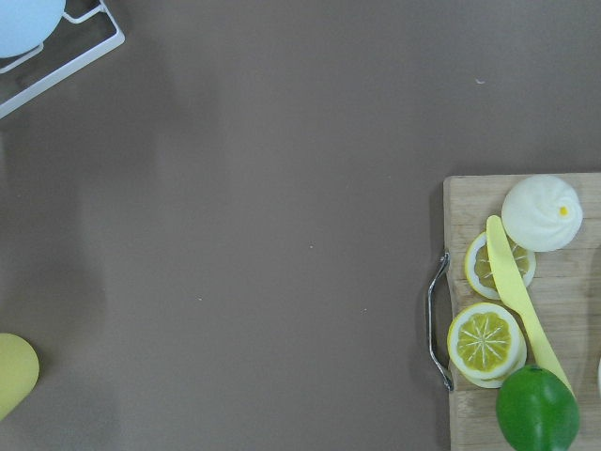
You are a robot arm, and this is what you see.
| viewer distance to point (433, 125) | 0.37 meters |
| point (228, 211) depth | 0.36 meters |
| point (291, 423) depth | 0.36 meters |
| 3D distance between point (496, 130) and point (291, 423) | 0.30 meters |
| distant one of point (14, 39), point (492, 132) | point (492, 132) |
